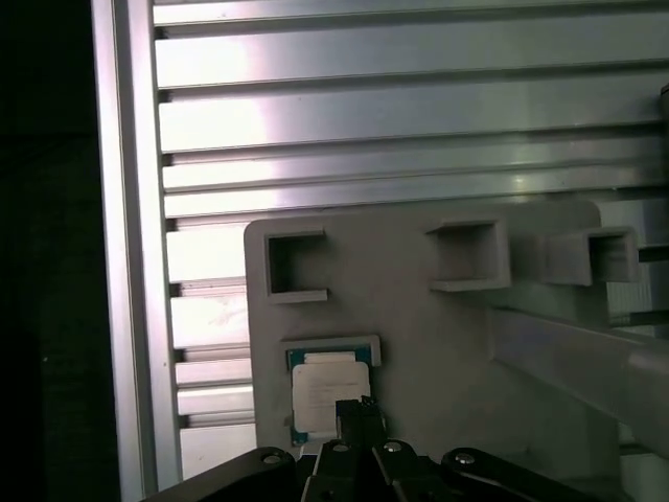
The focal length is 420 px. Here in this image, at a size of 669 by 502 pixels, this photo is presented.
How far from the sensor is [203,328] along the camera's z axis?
25.2cm

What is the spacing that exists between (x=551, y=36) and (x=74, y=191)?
1151mm

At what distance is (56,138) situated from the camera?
3.502ft

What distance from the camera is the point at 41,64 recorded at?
1.066 meters

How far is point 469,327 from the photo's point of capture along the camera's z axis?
0.249 metres

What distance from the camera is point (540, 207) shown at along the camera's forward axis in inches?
9.96

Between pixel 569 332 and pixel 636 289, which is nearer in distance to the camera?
pixel 569 332

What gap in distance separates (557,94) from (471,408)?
20.2 cm

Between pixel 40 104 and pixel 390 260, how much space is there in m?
1.207

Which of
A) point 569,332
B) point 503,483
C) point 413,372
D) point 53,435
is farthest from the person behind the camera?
point 53,435

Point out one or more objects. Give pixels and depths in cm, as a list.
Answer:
- cpu (325,389): 23.0 cm

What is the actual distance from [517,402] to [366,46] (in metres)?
0.237

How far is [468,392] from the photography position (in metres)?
0.248

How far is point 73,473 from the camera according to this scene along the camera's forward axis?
1056mm

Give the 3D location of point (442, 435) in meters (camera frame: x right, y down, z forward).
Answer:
(0.066, 0.108, 0.247)

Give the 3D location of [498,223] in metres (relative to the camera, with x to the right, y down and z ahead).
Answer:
(0.085, -0.016, 0.212)

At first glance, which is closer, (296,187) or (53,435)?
(296,187)

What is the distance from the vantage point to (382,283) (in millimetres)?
248
